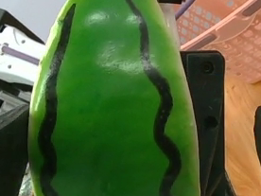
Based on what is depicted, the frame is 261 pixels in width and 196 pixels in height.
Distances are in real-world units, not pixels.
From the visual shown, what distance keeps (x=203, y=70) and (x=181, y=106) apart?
95 millimetres

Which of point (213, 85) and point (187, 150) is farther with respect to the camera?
point (213, 85)

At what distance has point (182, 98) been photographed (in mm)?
124

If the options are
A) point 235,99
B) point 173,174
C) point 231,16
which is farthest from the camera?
point 235,99

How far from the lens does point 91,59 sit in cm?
12.6

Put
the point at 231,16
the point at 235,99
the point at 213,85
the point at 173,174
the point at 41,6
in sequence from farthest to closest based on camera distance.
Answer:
the point at 41,6 > the point at 235,99 > the point at 231,16 > the point at 213,85 > the point at 173,174

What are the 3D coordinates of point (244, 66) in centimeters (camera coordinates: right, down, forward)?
(18.9, -5.2, 59.6)

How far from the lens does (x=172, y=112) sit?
0.401 feet

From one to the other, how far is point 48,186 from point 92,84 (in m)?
0.04

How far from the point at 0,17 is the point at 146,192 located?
406 millimetres

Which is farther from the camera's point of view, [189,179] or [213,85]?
[213,85]

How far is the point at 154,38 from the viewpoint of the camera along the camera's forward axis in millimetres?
126

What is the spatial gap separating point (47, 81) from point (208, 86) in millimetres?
110

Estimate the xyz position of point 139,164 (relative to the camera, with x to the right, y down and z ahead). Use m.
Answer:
(0.003, 0.022, 0.124)

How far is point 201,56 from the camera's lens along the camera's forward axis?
21.3 cm

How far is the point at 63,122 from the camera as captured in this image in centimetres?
12.6

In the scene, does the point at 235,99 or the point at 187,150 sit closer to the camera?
the point at 187,150

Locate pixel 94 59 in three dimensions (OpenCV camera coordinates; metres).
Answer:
(-0.012, -0.013, 0.126)

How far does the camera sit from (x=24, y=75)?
0.45 metres

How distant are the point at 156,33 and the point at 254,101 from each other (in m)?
0.55

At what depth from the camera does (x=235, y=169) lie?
1.979 ft

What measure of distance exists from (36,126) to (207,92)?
0.365 ft

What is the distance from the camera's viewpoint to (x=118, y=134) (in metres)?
0.12
